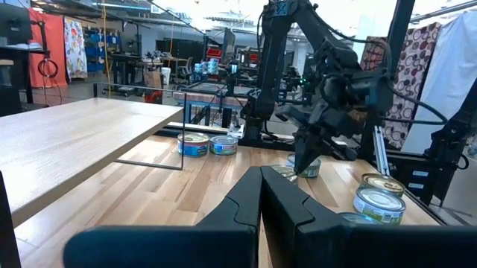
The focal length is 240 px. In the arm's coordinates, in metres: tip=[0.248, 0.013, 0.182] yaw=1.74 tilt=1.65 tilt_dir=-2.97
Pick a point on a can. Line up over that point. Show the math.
Can: at (378, 204)
Going straight down, the gripper lands: below the image
Gap right in the image: about 0.254 m
Gap up in the image: about 0.285 m
Image right, in the arm's axes = (cos(yaw), sin(yaw)) = (cos(1.74), sin(1.74)) = (-0.168, 0.986)
Image up, in the arm's axes = (-sin(yaw), cos(yaw)) = (-0.986, -0.168)
Move = gap right * image right + gap up * image up = 0.254 * (-0.168, 0.986) + 0.285 * (-0.986, -0.168) = (-0.324, 0.203) m
Goal = tip + move = (0.248, 0.013) + (-0.324, 0.203) = (-0.076, 0.216) m
Length of the move = sqrt((-0.324)^2 + 0.203^2) = 0.382 m
Lined up already (within 0.02 m)? 0.382 >= 0.02, so no
